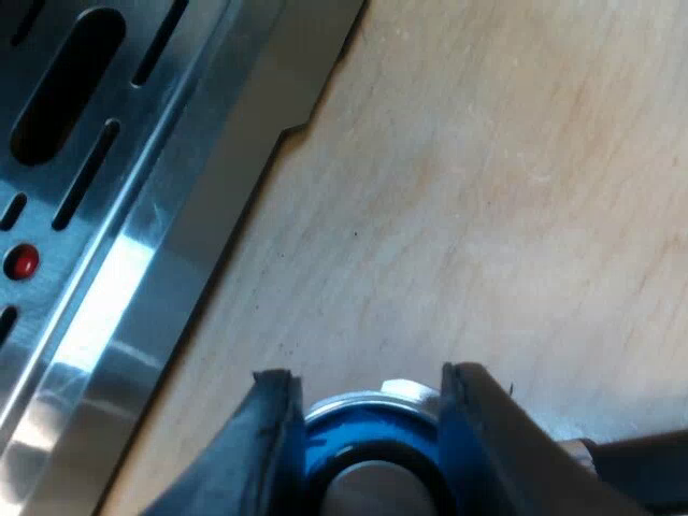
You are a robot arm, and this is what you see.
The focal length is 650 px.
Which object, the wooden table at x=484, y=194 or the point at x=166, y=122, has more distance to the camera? The wooden table at x=484, y=194
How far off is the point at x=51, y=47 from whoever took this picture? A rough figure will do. Approximately 8 inches
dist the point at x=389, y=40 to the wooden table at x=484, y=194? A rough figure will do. Approximately 3 inches
